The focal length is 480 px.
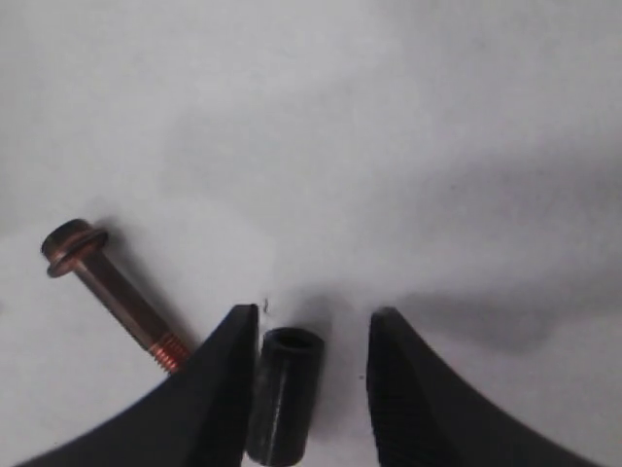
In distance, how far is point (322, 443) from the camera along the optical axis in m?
0.145

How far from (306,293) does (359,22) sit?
7.9 cm

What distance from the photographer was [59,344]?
0.159 metres

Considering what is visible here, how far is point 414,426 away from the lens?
0.253 ft

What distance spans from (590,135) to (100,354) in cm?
16.0

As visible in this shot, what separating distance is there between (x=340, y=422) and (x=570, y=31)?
12.6cm

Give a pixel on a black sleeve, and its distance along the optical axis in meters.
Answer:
[285,390], 0.133 meters

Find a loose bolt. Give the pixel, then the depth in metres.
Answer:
(112, 293), 0.142 metres

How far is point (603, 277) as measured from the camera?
12.7 cm

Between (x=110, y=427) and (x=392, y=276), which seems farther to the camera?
(x=392, y=276)

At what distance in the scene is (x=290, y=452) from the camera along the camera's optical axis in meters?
0.133

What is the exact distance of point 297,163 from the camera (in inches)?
5.52

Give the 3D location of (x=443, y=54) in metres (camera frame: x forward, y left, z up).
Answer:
(0.131, -0.035, 0.043)

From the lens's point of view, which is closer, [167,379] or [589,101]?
[167,379]

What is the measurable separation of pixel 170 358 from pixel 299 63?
95 millimetres

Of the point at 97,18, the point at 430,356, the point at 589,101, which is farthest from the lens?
the point at 97,18

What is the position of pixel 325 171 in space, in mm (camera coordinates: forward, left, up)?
(139, -3, 12)

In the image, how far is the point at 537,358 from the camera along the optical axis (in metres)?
0.132

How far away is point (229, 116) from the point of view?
143mm
